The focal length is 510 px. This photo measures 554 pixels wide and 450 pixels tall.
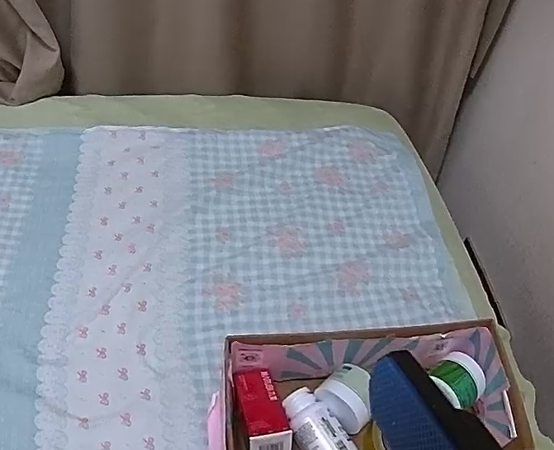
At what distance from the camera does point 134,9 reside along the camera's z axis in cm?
84.3

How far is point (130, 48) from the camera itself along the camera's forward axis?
900mm

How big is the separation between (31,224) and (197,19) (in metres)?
0.481

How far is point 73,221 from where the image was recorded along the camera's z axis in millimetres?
682

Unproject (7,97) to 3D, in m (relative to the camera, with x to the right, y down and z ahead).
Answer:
(-0.509, -0.249, 0.850)

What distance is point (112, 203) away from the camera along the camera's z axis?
0.714 meters

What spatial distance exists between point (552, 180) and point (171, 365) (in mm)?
666

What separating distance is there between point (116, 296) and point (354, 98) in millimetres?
705

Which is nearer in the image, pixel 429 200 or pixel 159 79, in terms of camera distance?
pixel 429 200

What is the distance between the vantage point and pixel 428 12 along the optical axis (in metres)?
0.899

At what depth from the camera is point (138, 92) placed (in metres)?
0.976

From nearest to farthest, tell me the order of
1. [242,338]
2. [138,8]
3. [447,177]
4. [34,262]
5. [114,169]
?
[242,338] → [34,262] → [114,169] → [138,8] → [447,177]

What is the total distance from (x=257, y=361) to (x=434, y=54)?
739 millimetres

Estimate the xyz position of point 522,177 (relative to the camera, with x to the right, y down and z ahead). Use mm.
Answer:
(454, -81, 846)

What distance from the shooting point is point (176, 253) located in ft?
2.209

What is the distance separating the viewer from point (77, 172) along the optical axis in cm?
74.5

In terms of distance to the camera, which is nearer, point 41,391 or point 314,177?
point 41,391

